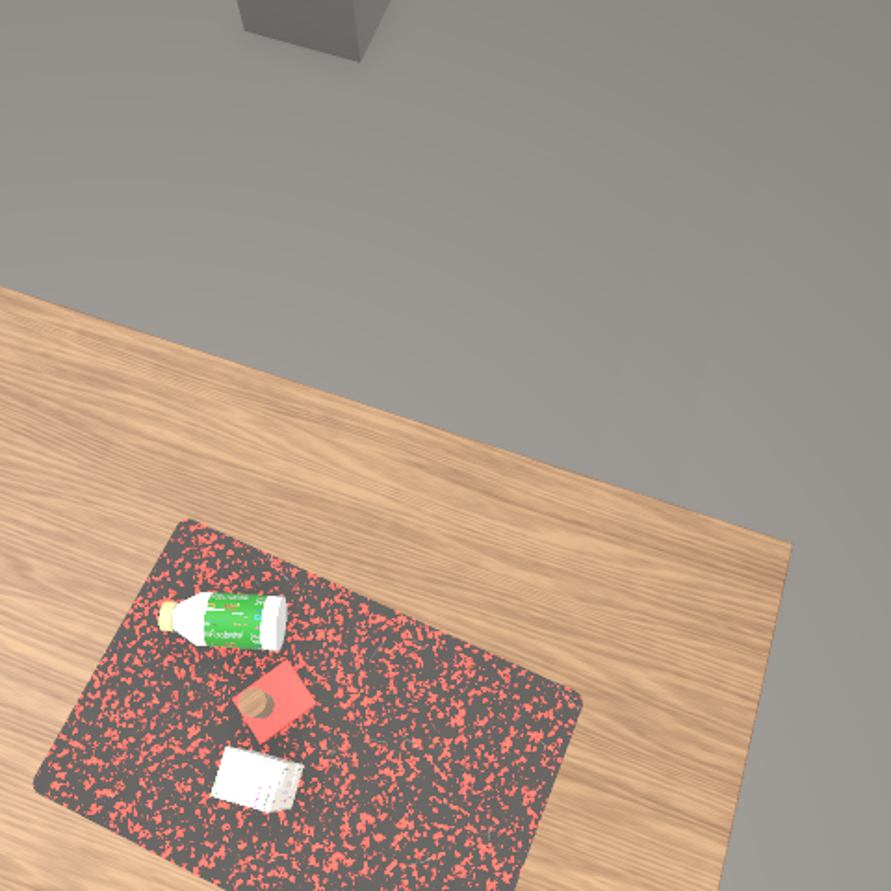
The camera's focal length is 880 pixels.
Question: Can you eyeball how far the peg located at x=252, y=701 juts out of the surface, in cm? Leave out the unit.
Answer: 4.5

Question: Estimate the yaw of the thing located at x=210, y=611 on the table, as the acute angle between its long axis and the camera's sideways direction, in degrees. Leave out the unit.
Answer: 3

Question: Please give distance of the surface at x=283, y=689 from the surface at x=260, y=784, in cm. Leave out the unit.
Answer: 14.4

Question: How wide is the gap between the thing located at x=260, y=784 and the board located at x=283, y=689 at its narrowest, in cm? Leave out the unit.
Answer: 0.8

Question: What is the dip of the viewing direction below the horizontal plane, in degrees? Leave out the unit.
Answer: 69

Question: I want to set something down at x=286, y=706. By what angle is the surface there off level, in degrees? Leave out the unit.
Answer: 0

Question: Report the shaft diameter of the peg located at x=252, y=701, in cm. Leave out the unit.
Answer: 2.7

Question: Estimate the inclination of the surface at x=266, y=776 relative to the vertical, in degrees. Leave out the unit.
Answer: 89

